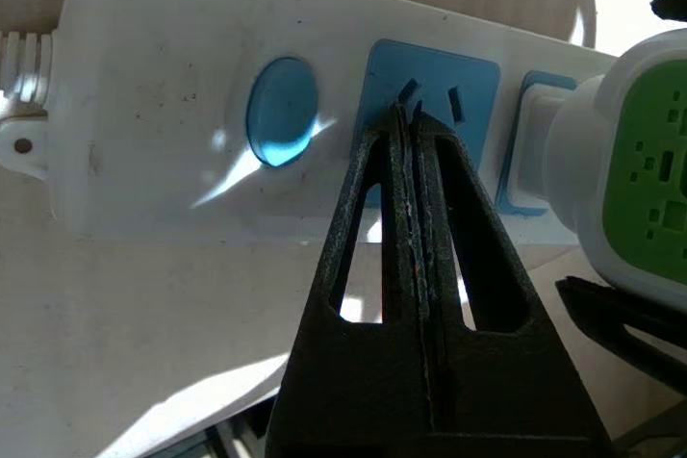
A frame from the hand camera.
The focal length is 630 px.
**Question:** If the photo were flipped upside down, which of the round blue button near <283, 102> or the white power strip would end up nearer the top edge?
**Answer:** the round blue button

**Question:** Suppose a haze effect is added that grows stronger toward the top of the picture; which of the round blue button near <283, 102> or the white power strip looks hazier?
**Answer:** the white power strip

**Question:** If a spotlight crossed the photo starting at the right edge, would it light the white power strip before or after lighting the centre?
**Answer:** after

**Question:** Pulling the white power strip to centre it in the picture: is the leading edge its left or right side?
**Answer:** right

